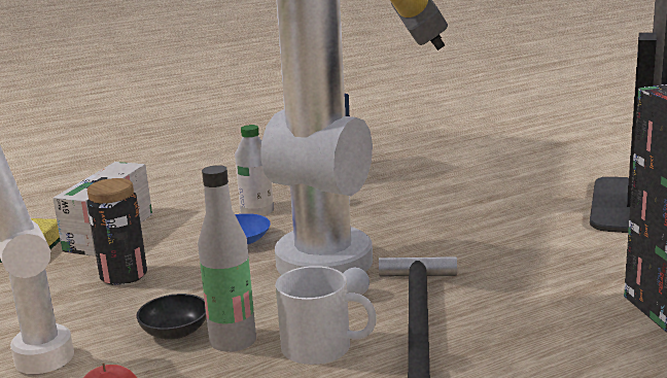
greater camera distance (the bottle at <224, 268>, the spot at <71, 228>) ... The spot at <71, 228>
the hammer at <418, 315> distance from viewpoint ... 111 centimeters
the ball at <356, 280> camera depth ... 119 centimeters
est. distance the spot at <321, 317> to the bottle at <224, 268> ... 13 centimeters
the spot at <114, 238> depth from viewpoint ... 125 centimeters
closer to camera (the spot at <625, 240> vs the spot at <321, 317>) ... The spot at <321, 317>
